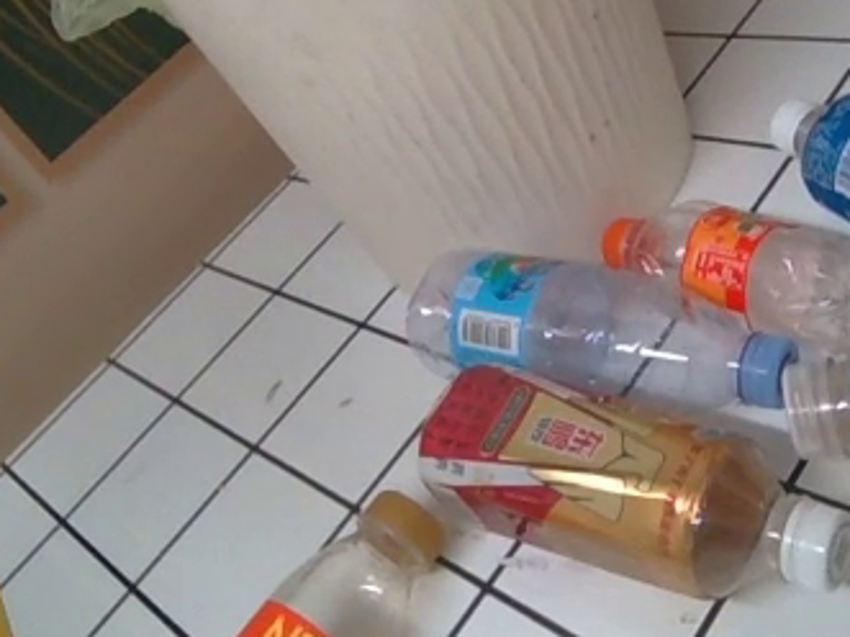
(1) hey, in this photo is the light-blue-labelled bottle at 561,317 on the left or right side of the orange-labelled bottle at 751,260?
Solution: left
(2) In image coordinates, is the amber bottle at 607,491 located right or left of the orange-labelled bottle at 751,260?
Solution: left
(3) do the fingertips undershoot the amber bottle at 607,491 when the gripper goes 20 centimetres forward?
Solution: yep
